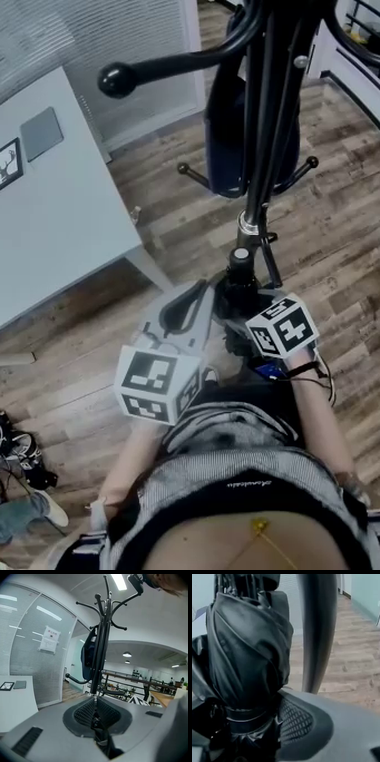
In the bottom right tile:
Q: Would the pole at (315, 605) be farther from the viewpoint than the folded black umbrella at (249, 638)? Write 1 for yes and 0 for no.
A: 1
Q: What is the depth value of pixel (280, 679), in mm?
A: Around 93 millimeters.
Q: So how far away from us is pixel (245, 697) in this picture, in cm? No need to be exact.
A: Around 8 centimeters.
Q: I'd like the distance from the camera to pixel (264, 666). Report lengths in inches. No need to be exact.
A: Around 3 inches.
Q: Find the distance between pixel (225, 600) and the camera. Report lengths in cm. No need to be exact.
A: Around 5 centimeters.
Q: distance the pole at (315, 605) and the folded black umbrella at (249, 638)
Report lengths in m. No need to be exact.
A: Around 0.09 meters.
